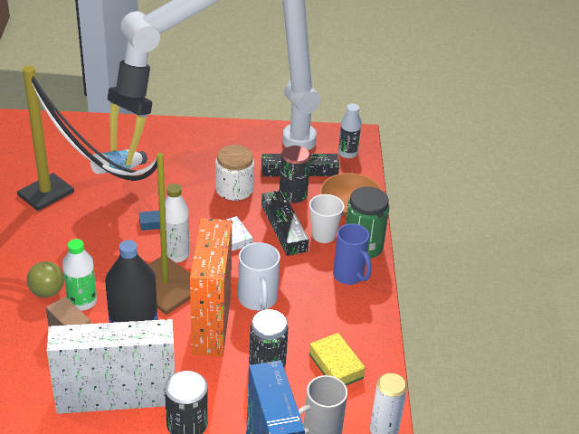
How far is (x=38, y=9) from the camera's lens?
4.178 m

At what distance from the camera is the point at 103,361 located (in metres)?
1.755

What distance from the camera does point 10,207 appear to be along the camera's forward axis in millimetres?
2254

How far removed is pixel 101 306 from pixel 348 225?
20.95 inches

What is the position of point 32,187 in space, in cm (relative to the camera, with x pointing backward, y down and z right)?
(-228.7, -6.7, -58.4)

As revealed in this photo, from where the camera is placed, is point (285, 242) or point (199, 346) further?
point (285, 242)

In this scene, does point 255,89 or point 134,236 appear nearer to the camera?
point 134,236

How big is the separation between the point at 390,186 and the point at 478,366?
0.808 metres

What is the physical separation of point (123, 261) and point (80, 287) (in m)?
0.293

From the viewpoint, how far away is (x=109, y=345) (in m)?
1.734

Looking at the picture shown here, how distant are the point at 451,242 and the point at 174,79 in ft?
4.248

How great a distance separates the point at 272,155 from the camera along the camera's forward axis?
2386 millimetres

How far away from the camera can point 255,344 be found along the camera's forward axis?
187.6 centimetres

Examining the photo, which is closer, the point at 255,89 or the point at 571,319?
the point at 571,319

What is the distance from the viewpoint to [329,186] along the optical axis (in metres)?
2.332

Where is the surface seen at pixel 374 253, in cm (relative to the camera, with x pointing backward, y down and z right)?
(-217.5, 7.9, 18.4)

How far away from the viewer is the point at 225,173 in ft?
7.408

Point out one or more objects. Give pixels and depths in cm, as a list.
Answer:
- sponge (336,359): 192.2 cm
- mug (258,282): 200.2 cm
